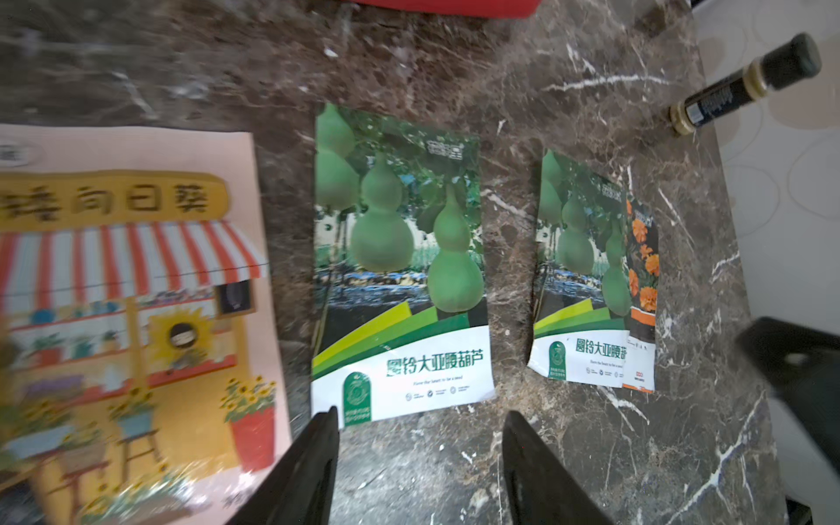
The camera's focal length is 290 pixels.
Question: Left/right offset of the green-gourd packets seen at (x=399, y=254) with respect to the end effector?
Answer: left by 1.0cm

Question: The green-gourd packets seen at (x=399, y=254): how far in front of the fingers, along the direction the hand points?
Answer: around 10.6cm

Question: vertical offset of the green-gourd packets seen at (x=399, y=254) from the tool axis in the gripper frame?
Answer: up by 0.8cm

